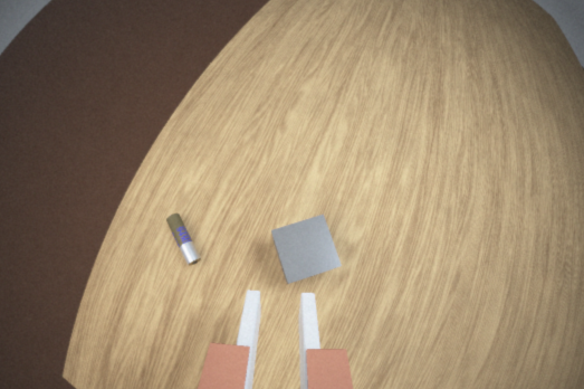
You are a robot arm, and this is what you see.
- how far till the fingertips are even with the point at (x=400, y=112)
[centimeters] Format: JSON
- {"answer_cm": 20.7}
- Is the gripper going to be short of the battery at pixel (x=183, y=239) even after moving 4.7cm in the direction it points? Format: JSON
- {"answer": true}
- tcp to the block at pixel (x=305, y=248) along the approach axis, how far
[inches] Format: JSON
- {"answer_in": 2.4}
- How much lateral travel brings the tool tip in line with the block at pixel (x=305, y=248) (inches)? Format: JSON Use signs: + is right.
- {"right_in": 0.7}
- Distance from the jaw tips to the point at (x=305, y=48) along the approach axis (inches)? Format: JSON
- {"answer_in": 10.6}
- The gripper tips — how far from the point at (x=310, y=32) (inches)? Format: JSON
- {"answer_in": 14.4}
